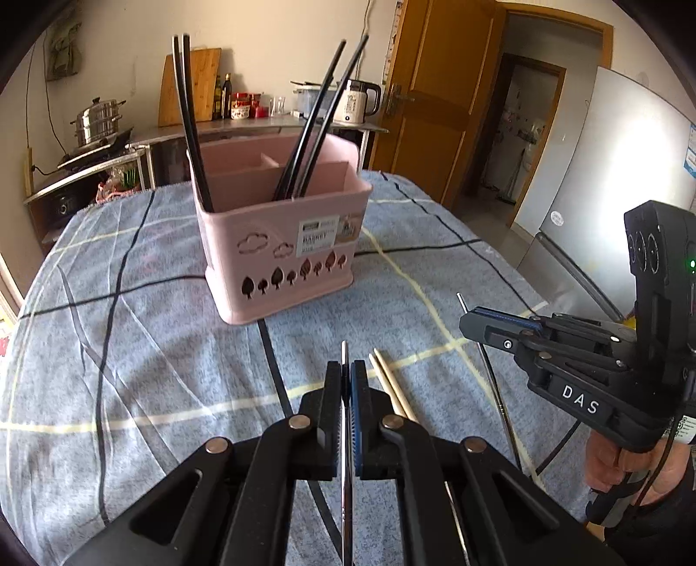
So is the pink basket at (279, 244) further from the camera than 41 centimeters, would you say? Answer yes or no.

No.

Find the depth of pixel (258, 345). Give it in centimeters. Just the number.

21.4

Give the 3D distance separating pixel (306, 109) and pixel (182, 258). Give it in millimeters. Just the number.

1262

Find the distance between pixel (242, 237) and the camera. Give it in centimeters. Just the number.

17.8

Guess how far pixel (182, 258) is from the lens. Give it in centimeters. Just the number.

27.1

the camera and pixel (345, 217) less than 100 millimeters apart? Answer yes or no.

No.

